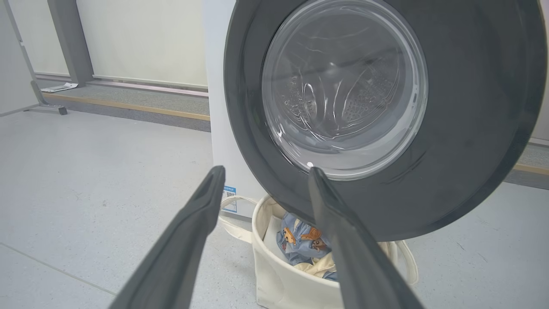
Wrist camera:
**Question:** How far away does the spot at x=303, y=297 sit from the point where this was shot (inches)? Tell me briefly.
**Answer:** Relative to the camera, the spot at x=303, y=297 sits at a depth of 16.7 in.

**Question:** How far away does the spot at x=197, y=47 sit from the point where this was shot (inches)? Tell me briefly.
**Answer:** Relative to the camera, the spot at x=197, y=47 sits at a depth of 57.9 in.

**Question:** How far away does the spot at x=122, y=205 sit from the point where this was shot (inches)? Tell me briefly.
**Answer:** Relative to the camera, the spot at x=122, y=205 sits at a depth of 31.8 in.

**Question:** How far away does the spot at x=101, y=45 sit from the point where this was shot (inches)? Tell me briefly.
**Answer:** Relative to the camera, the spot at x=101, y=45 sits at a depth of 66.1 in.

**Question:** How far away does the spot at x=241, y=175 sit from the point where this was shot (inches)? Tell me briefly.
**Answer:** Relative to the camera, the spot at x=241, y=175 sits at a depth of 25.6 in.

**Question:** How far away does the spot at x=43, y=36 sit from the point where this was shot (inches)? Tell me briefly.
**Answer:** Relative to the camera, the spot at x=43, y=36 sits at a depth of 63.4 in.

